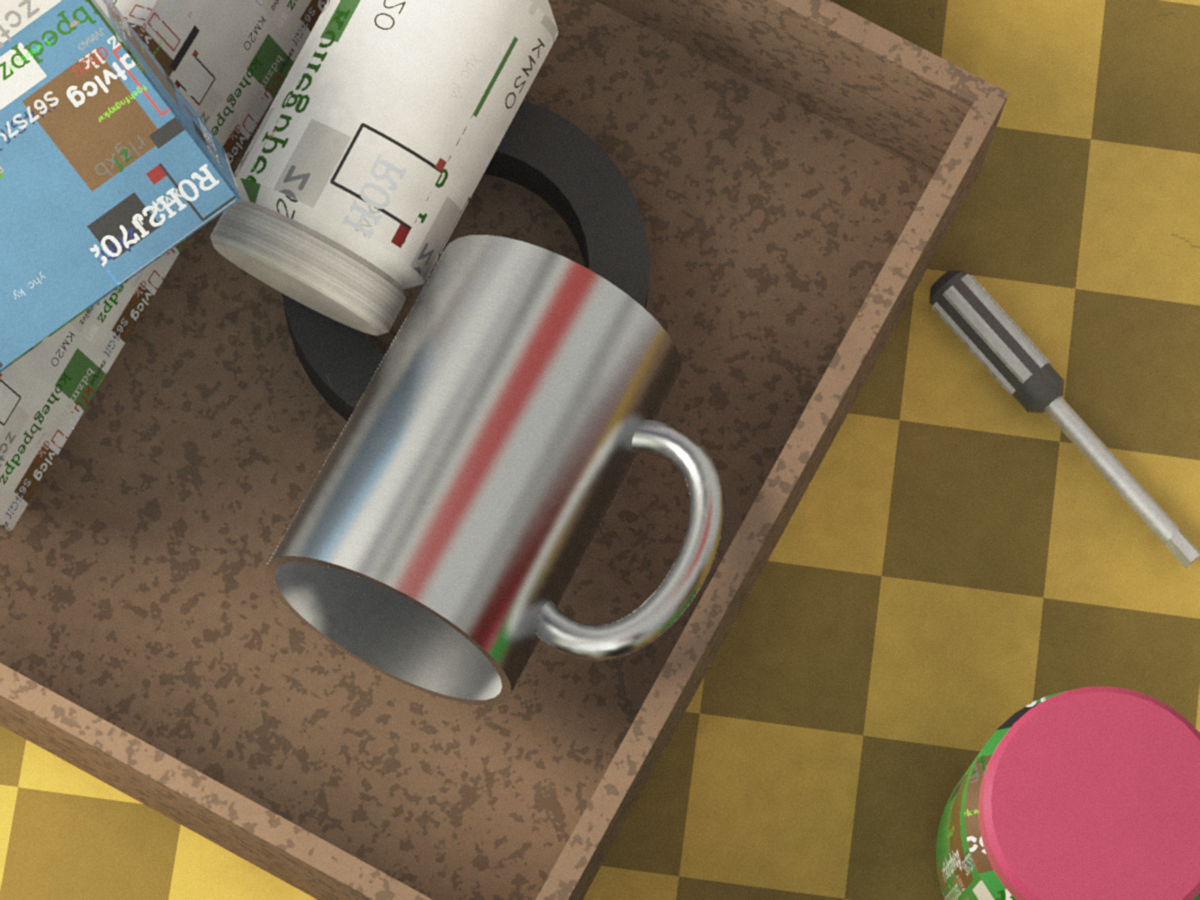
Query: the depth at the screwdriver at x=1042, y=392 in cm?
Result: 114.9 cm
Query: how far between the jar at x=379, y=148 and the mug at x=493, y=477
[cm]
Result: 11.0 cm
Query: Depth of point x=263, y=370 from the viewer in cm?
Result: 115.7 cm
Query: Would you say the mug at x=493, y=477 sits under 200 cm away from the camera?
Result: Yes
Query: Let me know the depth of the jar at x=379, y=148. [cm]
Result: 108.0 cm
